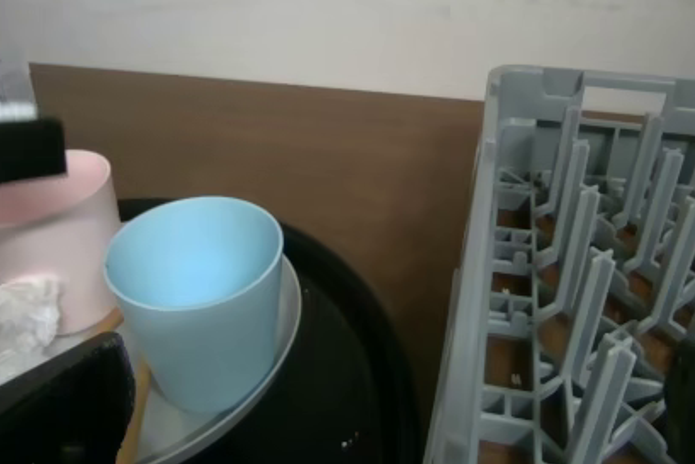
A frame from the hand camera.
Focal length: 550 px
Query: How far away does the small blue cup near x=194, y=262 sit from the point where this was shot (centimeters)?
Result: About 27.8 centimeters from the camera.
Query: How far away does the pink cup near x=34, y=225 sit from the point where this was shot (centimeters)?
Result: About 26.1 centimeters from the camera.
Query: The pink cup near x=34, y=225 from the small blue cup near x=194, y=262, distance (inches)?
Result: Around 3.0 inches.
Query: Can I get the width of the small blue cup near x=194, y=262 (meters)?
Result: Just about 0.065 meters.
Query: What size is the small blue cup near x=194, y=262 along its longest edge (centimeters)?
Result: I'd guess 9.8 centimeters.
